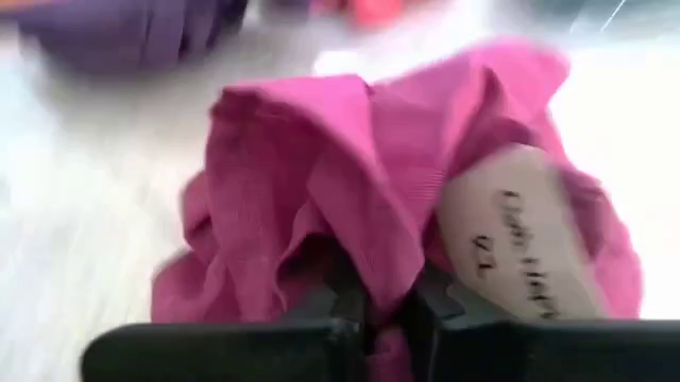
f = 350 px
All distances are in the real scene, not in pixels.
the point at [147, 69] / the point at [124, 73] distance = 1.3 cm.
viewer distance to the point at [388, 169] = 8.1 cm.
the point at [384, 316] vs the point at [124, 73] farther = The point at [124, 73].
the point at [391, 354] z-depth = 7.2 cm.
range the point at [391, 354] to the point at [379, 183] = 3.6 cm.
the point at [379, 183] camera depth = 7.6 cm.
